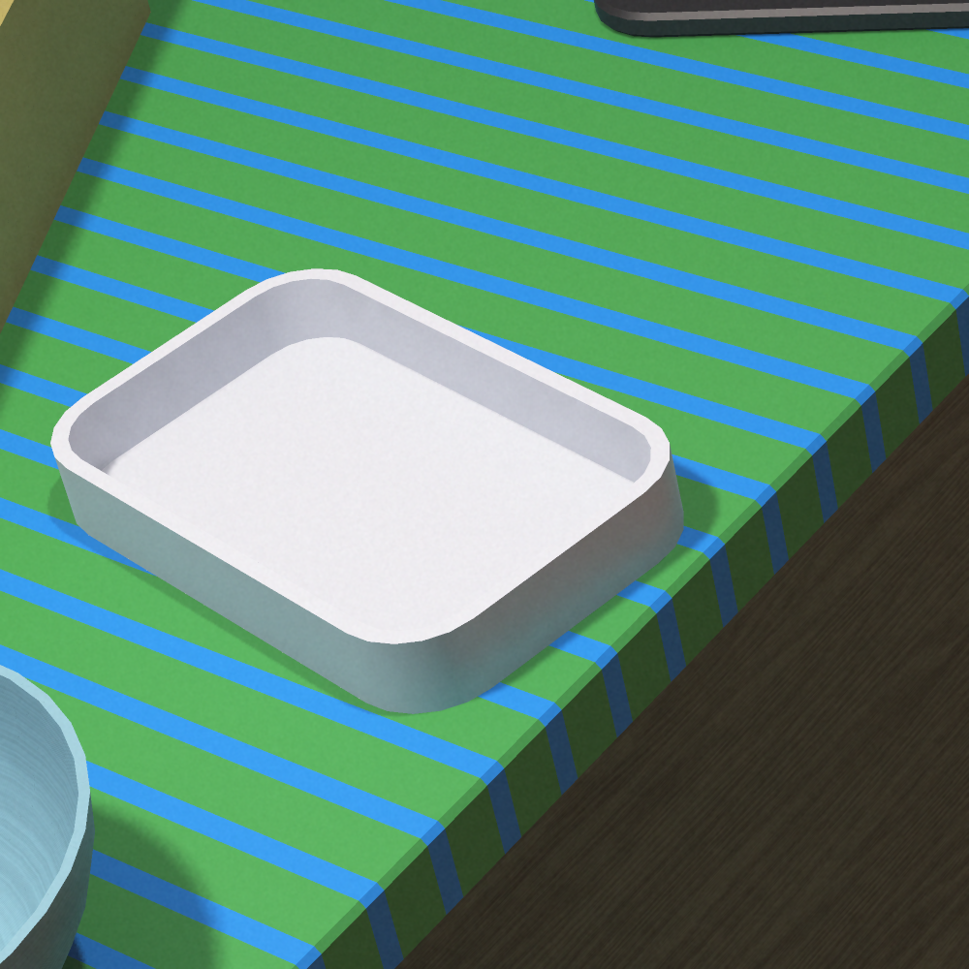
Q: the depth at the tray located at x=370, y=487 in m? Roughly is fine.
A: Approximately 1.1 metres.
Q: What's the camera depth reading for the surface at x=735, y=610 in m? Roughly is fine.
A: Approximately 1.1 metres.
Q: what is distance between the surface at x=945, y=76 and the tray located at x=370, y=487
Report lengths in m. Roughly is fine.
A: Approximately 0.3 metres.
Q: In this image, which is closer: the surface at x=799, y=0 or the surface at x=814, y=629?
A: The surface at x=799, y=0.
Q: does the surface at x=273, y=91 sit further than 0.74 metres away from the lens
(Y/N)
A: Y.
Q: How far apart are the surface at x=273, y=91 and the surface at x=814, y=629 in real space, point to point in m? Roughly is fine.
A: Approximately 0.8 metres.
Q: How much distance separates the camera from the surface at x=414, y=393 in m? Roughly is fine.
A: Approximately 1.2 metres.
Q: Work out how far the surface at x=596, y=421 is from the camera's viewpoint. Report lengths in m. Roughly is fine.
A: Approximately 1.1 metres.
